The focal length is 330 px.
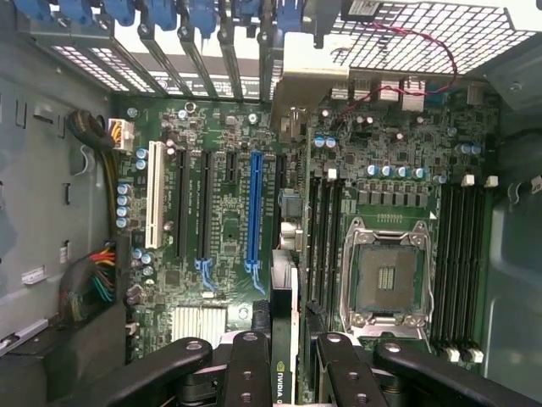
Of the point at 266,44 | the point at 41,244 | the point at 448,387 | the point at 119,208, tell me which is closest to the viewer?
the point at 448,387

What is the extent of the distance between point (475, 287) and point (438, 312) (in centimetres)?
3.9

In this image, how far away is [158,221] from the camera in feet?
0.885

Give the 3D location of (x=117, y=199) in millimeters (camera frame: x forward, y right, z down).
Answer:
(270, -124, -6)

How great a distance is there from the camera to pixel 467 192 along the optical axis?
28.3 centimetres

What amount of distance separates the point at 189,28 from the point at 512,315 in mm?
307

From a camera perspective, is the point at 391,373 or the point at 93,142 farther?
the point at 93,142

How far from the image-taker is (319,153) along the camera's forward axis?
28.1 cm

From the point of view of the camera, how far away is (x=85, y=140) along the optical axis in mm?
215

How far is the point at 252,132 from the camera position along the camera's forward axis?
0.279 meters

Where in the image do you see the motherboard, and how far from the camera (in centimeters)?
(221,230), 28.2 centimeters

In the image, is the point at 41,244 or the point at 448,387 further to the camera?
the point at 41,244

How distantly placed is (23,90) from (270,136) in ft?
0.552

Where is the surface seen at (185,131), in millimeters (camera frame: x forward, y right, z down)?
(278, -70, -63)

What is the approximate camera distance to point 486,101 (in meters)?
0.281

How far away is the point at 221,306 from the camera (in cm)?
28.3

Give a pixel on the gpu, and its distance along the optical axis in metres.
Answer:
(285,315), 0.130 metres

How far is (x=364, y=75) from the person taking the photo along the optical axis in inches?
9.93

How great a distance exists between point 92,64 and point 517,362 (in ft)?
1.215
